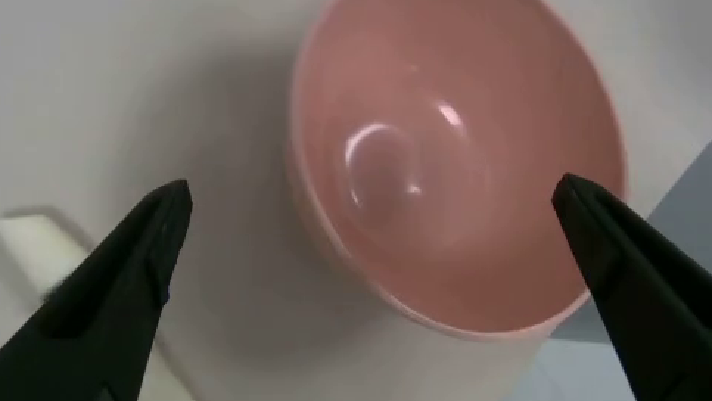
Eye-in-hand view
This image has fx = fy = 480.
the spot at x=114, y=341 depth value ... 0.079 m
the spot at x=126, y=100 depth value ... 0.193 m
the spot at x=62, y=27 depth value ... 0.190 m
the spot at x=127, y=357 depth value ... 0.084 m
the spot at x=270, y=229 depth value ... 0.204 m
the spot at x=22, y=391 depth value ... 0.064 m
